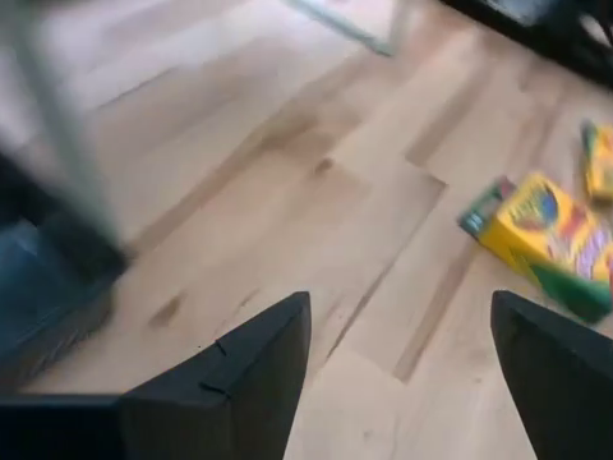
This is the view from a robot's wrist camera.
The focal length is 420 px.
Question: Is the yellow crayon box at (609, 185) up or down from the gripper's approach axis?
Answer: In gripper coordinates, the vertical direction toward the yellow crayon box at (609, 185) is down.

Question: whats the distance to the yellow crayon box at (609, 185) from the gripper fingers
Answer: Around 30.9 cm to the yellow crayon box at (609, 185).

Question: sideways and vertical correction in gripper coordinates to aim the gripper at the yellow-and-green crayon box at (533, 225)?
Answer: To center the yellow-and-green crayon box at (533, 225) on the tool axis, the gripper moves 10.2 cm right and 3.5 cm down.

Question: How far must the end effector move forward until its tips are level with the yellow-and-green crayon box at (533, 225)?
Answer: Close to 17.1 cm.

